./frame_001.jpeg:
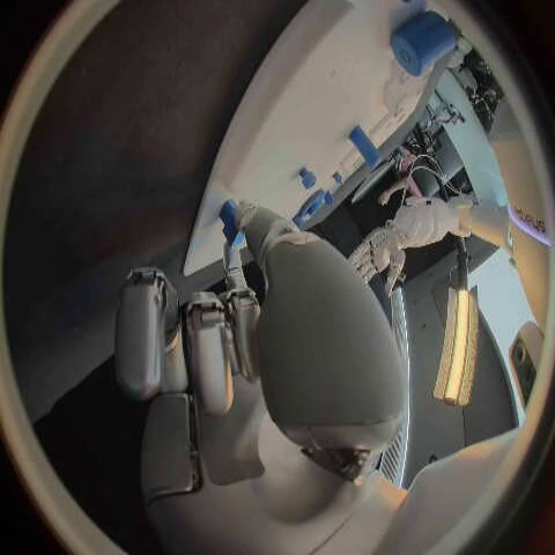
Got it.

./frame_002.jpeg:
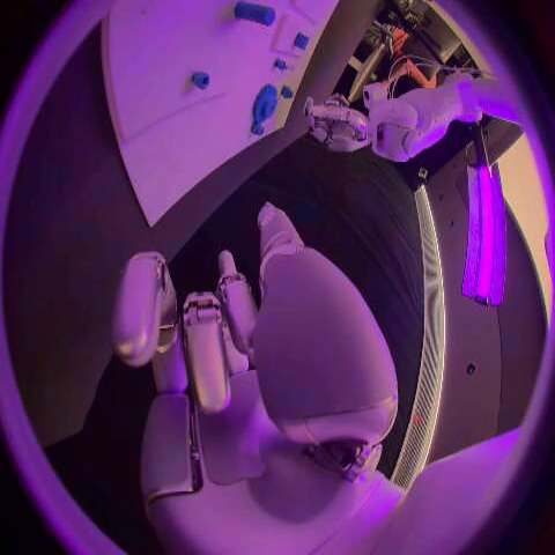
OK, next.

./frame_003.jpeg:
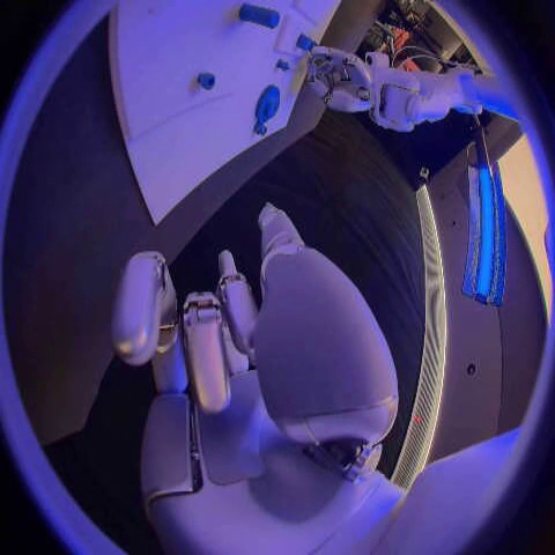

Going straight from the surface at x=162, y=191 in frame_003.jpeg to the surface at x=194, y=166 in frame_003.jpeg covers 0.056 metres.
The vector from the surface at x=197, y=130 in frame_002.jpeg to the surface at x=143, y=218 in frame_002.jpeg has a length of 0.114 metres.
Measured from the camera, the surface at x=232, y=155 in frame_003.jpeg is 0.257 metres away.
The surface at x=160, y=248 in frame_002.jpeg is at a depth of 0.225 metres.
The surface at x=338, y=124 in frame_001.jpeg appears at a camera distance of 0.102 metres.
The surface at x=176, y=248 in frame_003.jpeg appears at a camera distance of 0.270 metres.
